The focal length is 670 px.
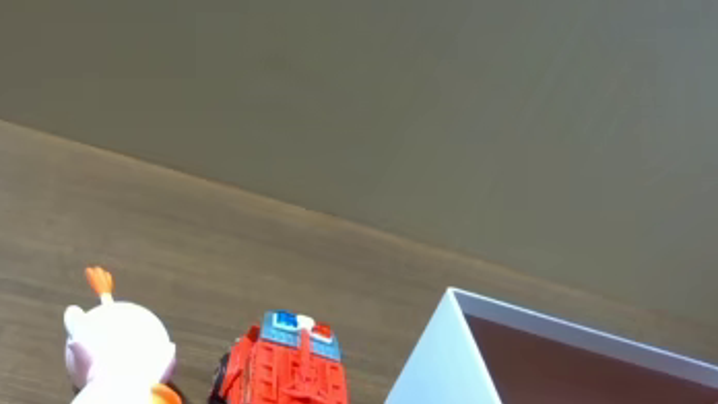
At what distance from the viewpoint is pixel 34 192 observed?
0.475m

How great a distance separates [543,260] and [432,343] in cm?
34.5

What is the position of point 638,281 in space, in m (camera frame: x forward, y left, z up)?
(0.723, -0.275, -0.082)

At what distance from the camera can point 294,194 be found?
631mm

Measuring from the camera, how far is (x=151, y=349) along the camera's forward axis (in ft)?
1.012

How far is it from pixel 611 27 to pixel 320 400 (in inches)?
17.47

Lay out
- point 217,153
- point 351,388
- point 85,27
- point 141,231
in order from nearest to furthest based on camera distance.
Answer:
point 351,388 → point 141,231 → point 85,27 → point 217,153

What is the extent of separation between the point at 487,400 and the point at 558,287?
0.416 meters

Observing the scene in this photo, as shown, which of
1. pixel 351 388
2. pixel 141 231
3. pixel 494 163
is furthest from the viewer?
pixel 494 163

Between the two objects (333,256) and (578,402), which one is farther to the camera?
(333,256)

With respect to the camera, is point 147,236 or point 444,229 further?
point 444,229

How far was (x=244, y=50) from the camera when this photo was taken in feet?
1.861

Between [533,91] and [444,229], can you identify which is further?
[444,229]

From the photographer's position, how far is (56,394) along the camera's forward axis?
1.025 feet

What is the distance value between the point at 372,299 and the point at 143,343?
25.3 cm

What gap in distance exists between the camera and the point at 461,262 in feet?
2.176

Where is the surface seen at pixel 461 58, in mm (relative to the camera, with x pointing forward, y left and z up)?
(596, -82, 119)

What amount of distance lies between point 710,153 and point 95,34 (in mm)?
553

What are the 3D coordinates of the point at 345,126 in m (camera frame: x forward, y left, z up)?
(0.609, 0.014, 0.066)

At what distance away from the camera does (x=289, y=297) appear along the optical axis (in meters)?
0.487

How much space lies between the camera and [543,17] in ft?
1.934

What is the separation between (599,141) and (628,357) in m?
0.277

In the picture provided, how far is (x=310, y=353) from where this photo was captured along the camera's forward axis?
1.031 ft
